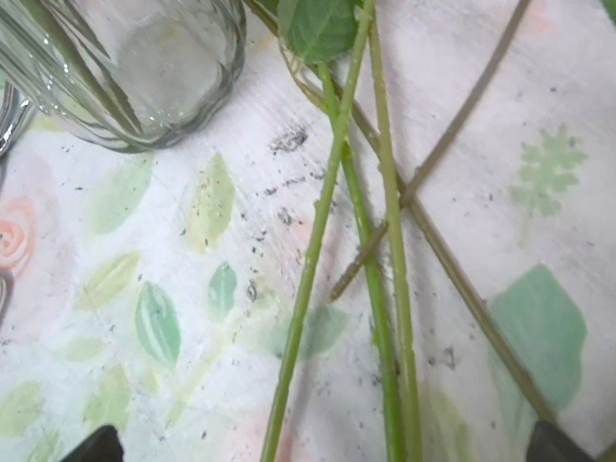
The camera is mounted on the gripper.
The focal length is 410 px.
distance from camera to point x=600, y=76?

It's roughly 14.8 cm from the lens.

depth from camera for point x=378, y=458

Point x=378, y=458 sits about 14.1 cm away.

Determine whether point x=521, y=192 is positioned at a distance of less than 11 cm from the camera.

No

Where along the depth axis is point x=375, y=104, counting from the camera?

Estimated at 17.3 cm.

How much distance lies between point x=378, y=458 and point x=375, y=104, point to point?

I'd say 12.7 cm.

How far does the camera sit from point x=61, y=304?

Approximately 19.7 cm.

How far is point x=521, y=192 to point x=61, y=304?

Best guess: 20.6 cm.

